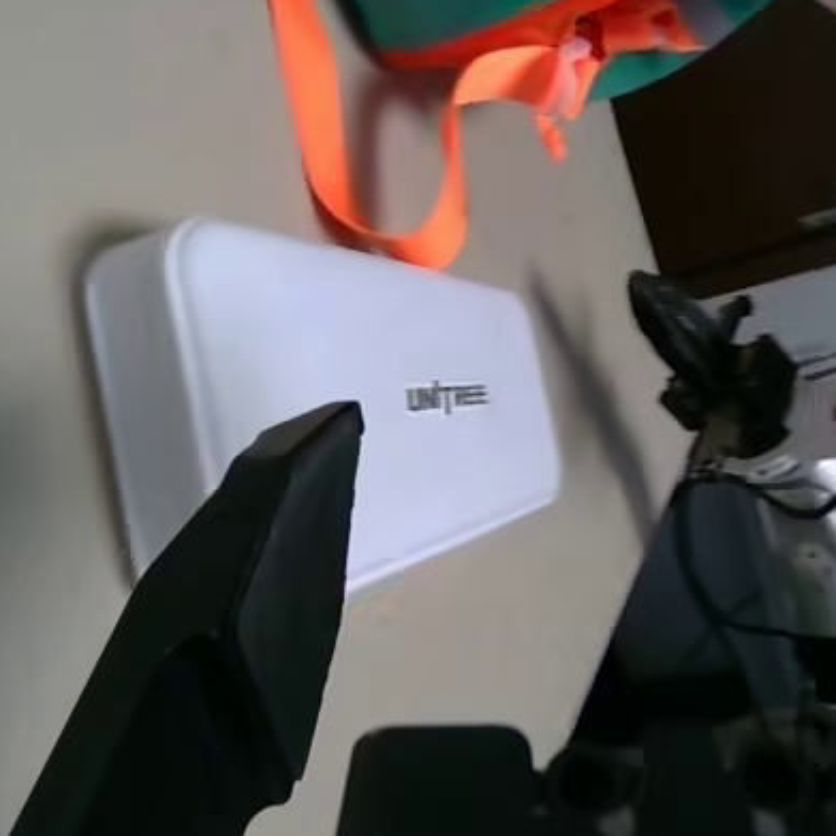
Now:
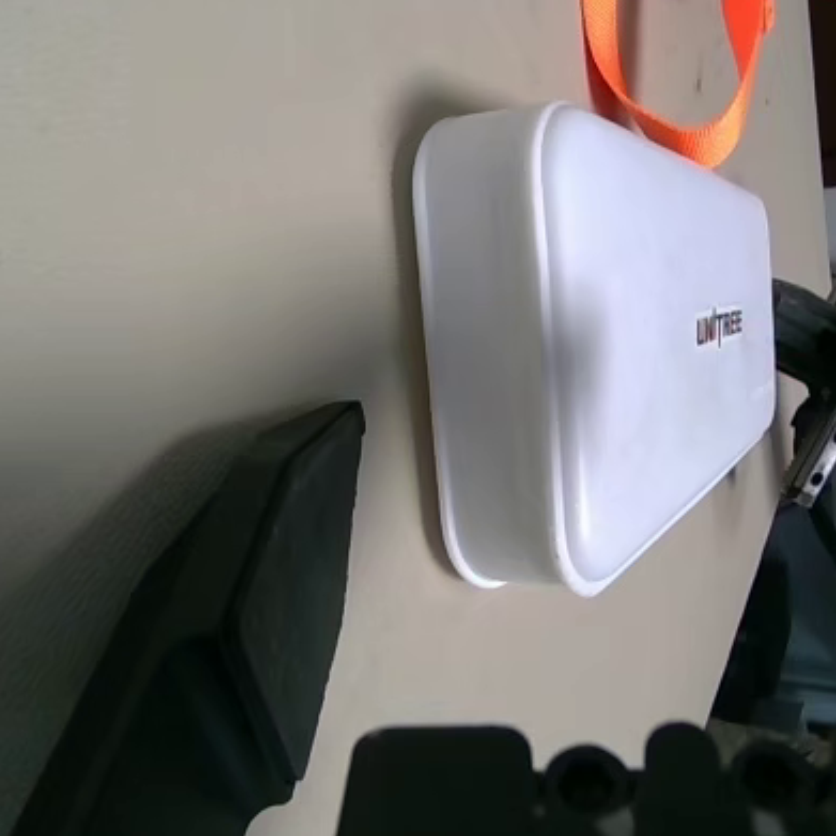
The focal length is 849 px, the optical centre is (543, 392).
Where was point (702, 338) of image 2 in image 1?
[417, 406]
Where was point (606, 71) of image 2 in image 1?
[329, 201]
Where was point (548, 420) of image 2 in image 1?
[207, 470]
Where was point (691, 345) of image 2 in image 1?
[400, 410]
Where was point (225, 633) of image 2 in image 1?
on the gripper
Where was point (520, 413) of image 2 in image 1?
[185, 469]
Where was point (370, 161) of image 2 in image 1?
[41, 283]
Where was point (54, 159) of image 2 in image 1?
out of view
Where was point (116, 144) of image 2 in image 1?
out of view
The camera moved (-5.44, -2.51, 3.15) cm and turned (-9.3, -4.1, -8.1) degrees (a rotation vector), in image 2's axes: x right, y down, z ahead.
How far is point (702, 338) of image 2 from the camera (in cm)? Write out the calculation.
In image 1: (417, 406)
Lens distortion: small
Without the rotation = (417, 406) rotated by (9.3, 4.1, 8.1) degrees = (486, 254)
Shift in x = 486 − 702 = -216 px
Pixels from centre = 486 − 543 = -57 px
Depth = (focal length × move right − pixels from centre × move ahead) ÷ shift = (849 × (-5.44) − (-57) × 3.15) ÷ (-216) = (-4618.56 − (-179.55)) ÷ (-216) = -4439.01 ÷ (-216) = 20.6 cm
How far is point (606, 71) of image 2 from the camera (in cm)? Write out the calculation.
In image 1: (329, 201)
Lens distortion: small
Without the rotation = (329, 201) rotated by (9.3, 4.1, 8.1) degrees = (423, 28)
Shift in x = 423 − 606 = -183 px
Pixels from centre = 423 − 543 = -120 px
Depth = (focal length × move right − pixels from centre × move ahead) ÷ shift = (849 × (-5.44) − (-120) × 3.15) ÷ (-183) = (-4618.56 − (-378)) ÷ (-183) = -4240.56 ÷ (-183) = 23.2 cm
